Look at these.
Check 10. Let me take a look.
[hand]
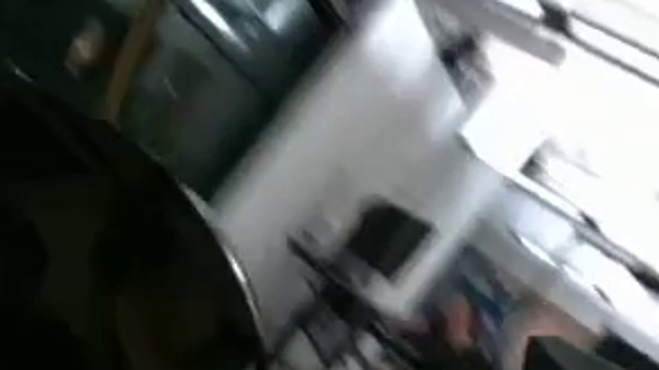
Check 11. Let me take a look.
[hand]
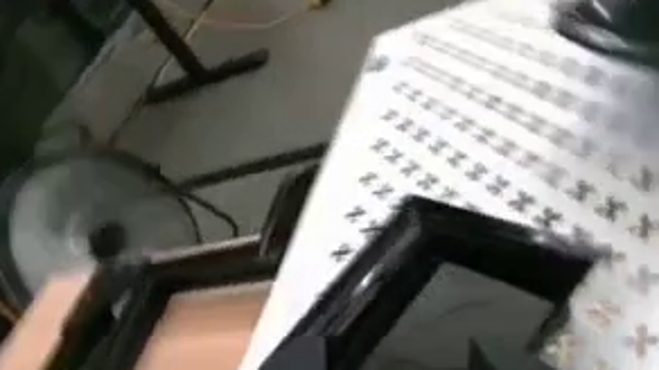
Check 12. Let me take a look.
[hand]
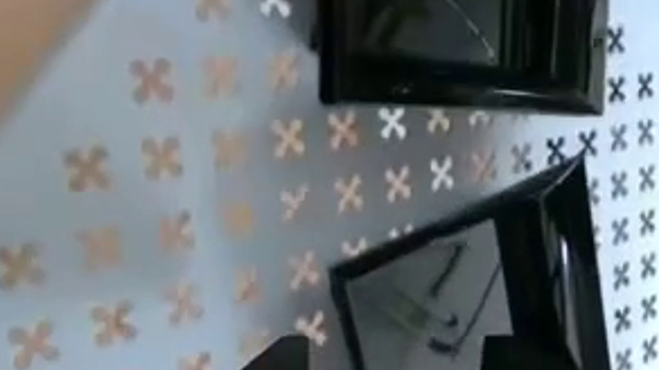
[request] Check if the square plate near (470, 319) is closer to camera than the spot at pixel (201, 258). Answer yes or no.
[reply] No
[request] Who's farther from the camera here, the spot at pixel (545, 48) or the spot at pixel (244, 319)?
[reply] The spot at pixel (545, 48)
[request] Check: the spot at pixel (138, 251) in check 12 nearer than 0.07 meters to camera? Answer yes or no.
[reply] No
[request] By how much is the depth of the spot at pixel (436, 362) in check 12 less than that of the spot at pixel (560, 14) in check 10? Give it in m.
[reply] 2.93 meters
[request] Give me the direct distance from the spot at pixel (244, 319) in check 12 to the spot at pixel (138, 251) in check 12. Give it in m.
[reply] 0.02 meters
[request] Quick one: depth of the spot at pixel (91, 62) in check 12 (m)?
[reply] 0.10 meters
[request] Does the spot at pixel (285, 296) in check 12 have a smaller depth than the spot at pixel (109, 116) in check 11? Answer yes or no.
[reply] Yes
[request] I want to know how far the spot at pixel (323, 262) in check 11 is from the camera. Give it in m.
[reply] 0.22 meters
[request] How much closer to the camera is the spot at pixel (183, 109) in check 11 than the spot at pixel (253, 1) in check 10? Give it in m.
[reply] 0.90 meters
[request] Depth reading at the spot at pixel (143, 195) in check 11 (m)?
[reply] 1.95 meters
